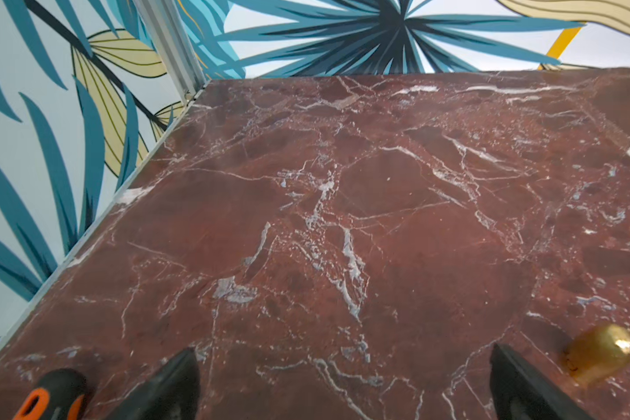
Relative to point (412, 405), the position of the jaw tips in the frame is higher.
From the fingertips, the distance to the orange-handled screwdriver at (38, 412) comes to 16.5 cm.
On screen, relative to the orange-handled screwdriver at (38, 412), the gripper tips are higher.
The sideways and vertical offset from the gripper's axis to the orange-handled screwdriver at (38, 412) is 14.9 cm left and 6.7 cm down.
